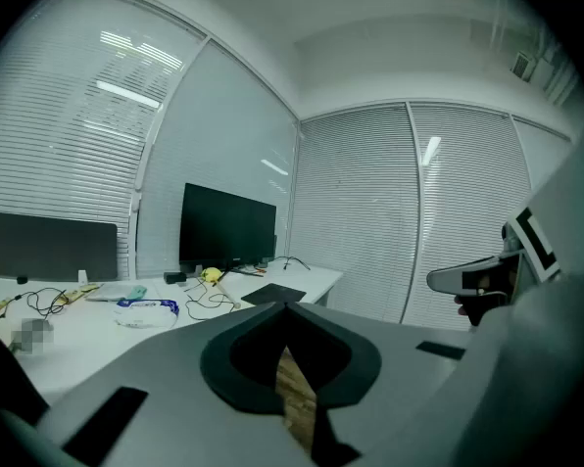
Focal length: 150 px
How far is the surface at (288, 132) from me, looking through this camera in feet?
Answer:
~4.5 feet
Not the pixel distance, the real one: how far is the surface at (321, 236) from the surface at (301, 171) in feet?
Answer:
~2.3 feet
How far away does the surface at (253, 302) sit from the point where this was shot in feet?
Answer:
~1.8 feet
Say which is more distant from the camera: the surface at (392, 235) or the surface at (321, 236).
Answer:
the surface at (321, 236)
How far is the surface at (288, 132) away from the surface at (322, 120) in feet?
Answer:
~1.4 feet
